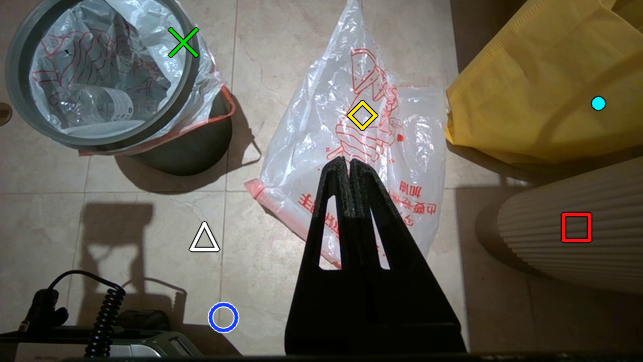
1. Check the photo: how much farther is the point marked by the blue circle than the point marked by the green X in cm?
15.1cm
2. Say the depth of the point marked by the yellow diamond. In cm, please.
63.1cm
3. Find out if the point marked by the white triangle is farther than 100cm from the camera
no
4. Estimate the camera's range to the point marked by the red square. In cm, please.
40.2cm
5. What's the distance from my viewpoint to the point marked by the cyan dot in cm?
42.1cm
